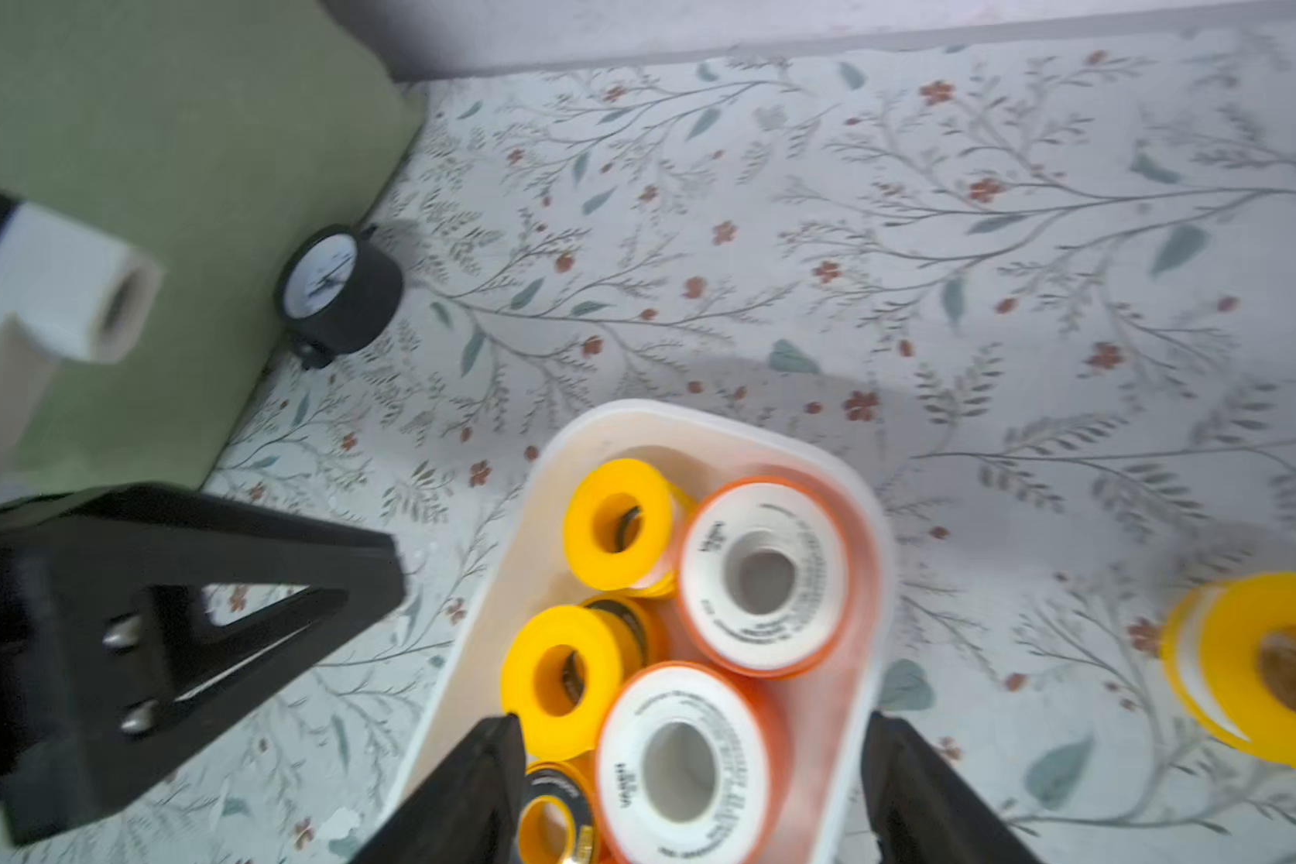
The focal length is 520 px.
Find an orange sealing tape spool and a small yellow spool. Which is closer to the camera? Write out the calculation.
Orange sealing tape spool: at (694, 746), depth ~ 20.9 cm
Small yellow spool: at (627, 511), depth ~ 26.3 cm
Depths: 20.9 < 26.3
Closer to the camera: orange sealing tape spool
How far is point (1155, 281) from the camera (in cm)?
24.4
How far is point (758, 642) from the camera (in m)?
0.202
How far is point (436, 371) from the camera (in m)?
0.384
